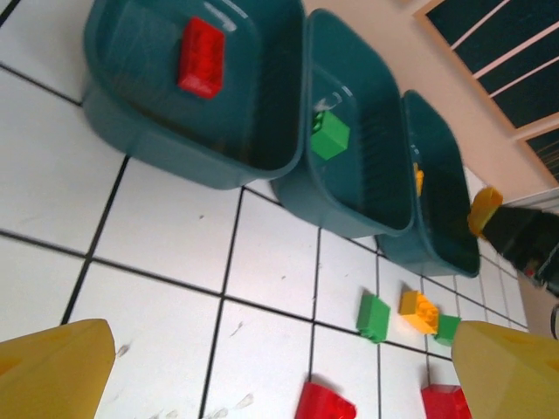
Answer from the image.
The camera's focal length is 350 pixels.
Query: find the forward offset of the red lego at 203,48 from the fingertips along the approach axis
No need to be exact.
Result: 26 centimetres
Query: what sideways move puts the gripper in line with the green lego at 373,310? No need to be exact.
Result: right by 10 centimetres
Query: The yellow lego at 417,310, relative to the gripper: left side or right side?
Result: right
Query: Need depth of the yellow lego at 417,310 from the camera. No need to be exact.
Result: 41 centimetres
Query: Say the depth of the green lego at 373,310. No need to be exact.
Result: 36 centimetres
Query: Compared with the jaws, is the red lego at 203,48 on the left or the right?
Result: left
